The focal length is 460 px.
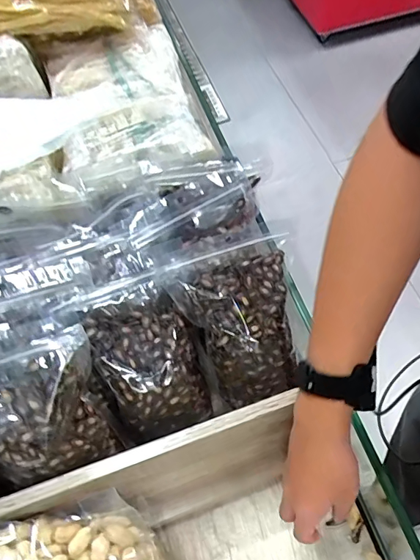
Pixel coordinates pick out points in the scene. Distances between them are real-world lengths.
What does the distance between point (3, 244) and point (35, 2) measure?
436 mm

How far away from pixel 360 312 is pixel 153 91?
0.56 metres

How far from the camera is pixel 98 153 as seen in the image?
2.235ft

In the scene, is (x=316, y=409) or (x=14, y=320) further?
(x=14, y=320)

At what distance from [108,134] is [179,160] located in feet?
0.51

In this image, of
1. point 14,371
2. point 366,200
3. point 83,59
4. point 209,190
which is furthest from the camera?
point 83,59

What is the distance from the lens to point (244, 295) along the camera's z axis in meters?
0.50

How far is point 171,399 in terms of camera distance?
0.50 m

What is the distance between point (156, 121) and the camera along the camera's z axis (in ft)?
2.28

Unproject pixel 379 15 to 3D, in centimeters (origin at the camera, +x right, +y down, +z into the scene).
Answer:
(83.3, -121.9, 238.4)

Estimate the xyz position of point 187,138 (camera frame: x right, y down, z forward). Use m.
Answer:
(-0.022, -0.173, 0.656)

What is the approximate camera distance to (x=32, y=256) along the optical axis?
0.50 m

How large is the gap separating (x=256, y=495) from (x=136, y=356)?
210 mm

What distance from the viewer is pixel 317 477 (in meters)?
0.36

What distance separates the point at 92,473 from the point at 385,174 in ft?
1.18

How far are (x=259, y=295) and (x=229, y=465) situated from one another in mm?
200

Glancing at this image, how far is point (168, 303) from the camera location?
1.691ft

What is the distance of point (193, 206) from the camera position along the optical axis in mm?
524

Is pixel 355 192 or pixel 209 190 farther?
pixel 209 190

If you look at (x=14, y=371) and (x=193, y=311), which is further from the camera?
(x=193, y=311)

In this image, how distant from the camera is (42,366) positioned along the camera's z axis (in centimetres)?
42.5

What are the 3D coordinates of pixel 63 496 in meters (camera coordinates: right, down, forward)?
(-0.137, 0.207, 0.424)

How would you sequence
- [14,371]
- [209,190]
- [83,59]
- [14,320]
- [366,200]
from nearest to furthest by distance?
[366,200] → [14,371] → [14,320] → [209,190] → [83,59]
